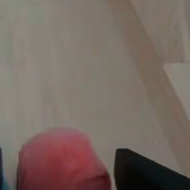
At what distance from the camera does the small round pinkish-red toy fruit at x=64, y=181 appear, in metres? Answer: ~0.094 meters
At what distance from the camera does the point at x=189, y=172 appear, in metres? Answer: ~0.141 meters
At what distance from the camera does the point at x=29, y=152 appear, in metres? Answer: ~0.098 meters
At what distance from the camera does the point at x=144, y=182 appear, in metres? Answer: ~0.086 meters
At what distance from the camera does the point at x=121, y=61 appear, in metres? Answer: ~0.168 meters
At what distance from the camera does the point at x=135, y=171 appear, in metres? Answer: ~0.091 meters
